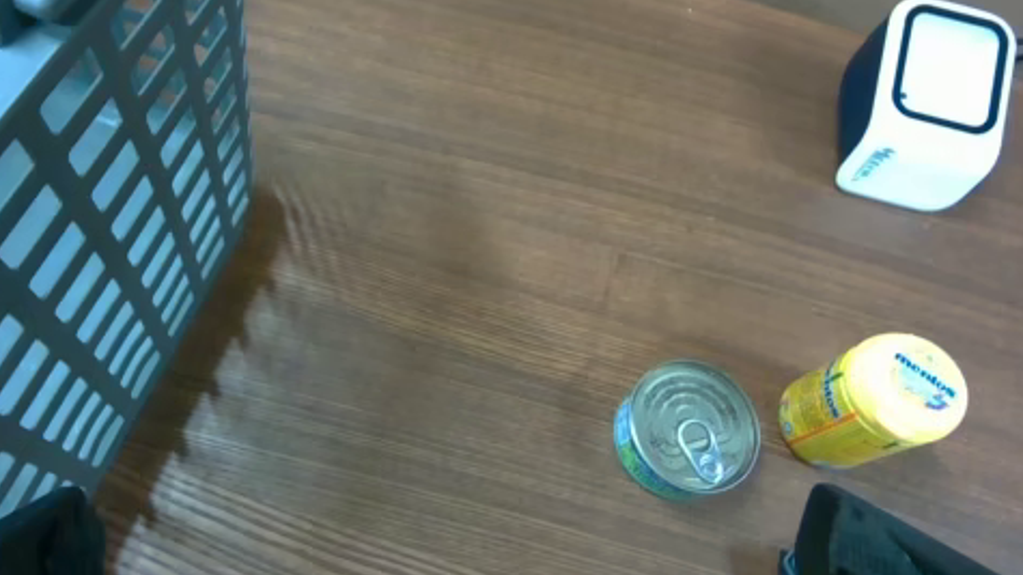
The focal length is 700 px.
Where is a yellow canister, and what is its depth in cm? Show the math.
Location: (873, 405)
Endpoints: (780, 427), (959, 371)
Apparent size = √((959 − 780)² + (427 − 371)²) = 188 px
Physical size ≈ 9.9 cm
Depth = focal length × physical size ÷ apparent size = 700 × 9.9 ÷ 188 = 36.9 cm
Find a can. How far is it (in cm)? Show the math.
Location: (688, 429)
Endpoints: (638, 385), (737, 484)
Apparent size = √((737 − 638)² + (484 − 385)²) = 140 px
Physical size ≈ 7.4 cm
Depth = focal length × physical size ÷ apparent size = 700 × 7.4 ÷ 140 = 37.0 cm
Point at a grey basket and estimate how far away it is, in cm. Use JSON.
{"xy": [3, 233], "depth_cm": 19.7}
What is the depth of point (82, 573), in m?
0.092
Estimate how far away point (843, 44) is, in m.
0.582
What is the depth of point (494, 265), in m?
0.460
